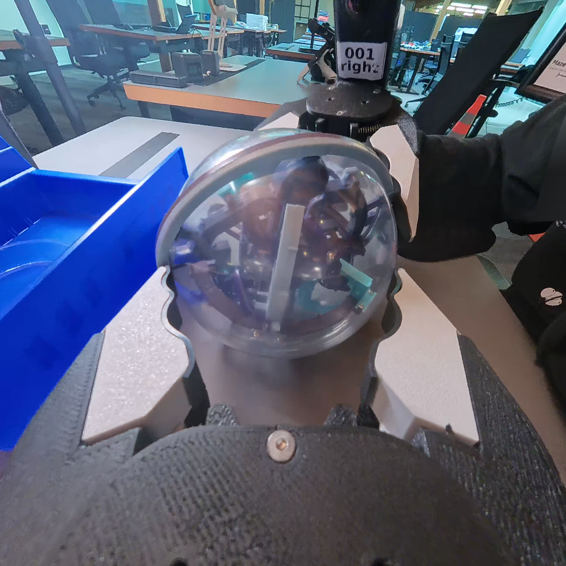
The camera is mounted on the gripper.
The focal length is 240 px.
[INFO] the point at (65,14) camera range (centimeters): 264.9
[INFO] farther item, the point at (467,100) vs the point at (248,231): point at (467,100)
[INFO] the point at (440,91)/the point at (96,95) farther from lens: point at (96,95)
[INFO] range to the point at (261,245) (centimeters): 11.9
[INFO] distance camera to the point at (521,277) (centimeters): 26.8
